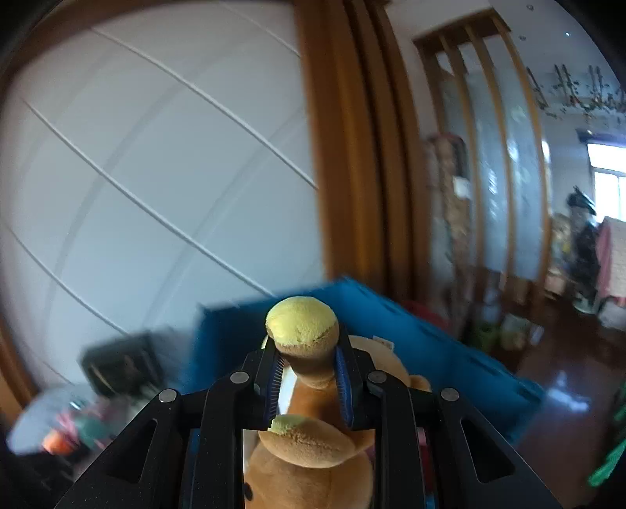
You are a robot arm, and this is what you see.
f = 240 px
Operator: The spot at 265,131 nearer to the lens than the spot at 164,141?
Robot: No.
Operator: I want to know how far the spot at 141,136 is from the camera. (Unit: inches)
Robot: Around 22.5 inches.
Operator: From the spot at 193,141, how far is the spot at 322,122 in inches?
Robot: My estimate is 17.3 inches.
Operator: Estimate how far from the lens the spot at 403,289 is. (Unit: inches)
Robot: Close to 37.4 inches.
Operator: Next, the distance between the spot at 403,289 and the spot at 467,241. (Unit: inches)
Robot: approx 19.3 inches
